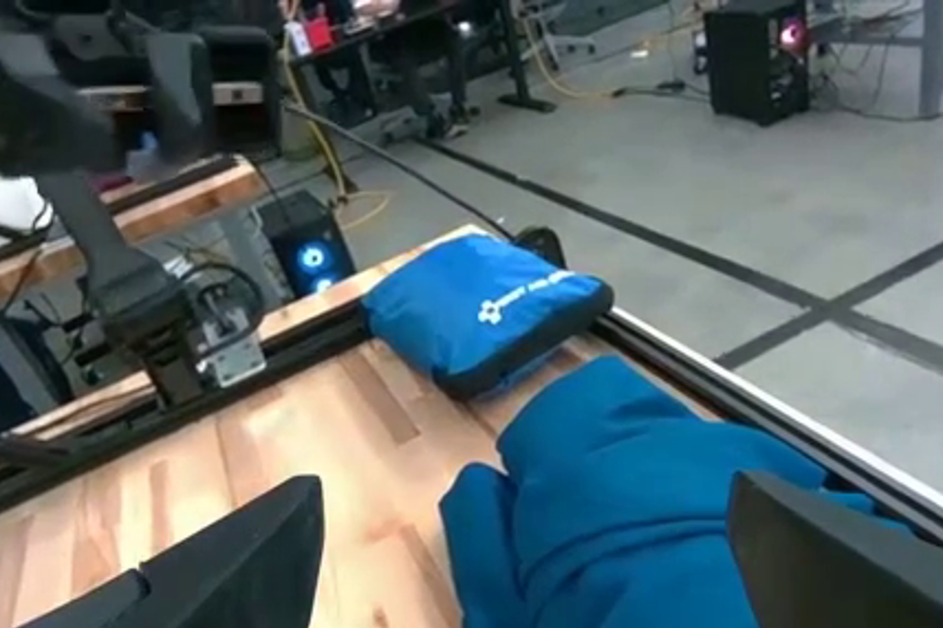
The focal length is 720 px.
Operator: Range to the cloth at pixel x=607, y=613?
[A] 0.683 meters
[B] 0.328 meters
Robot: B
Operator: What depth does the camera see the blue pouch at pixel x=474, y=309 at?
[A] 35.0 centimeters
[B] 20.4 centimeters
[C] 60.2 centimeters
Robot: C
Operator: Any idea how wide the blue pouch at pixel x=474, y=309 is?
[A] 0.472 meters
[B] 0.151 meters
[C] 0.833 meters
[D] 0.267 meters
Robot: B
